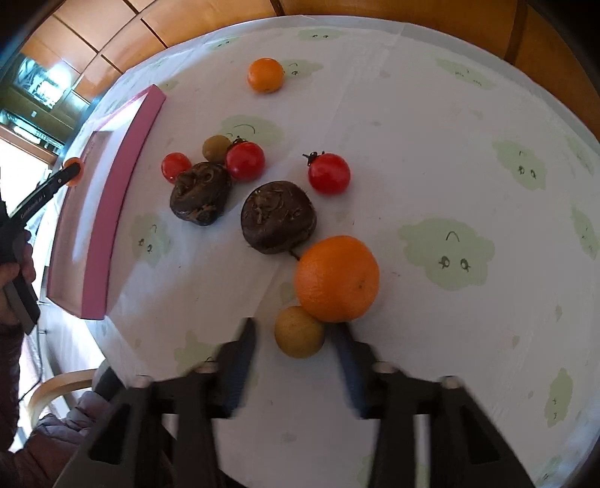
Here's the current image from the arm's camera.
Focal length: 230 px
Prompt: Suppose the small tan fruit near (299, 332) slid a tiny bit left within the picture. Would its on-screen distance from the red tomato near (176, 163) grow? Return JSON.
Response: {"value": "no"}

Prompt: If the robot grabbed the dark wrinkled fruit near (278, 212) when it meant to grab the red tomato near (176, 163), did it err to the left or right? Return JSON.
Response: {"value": "right"}

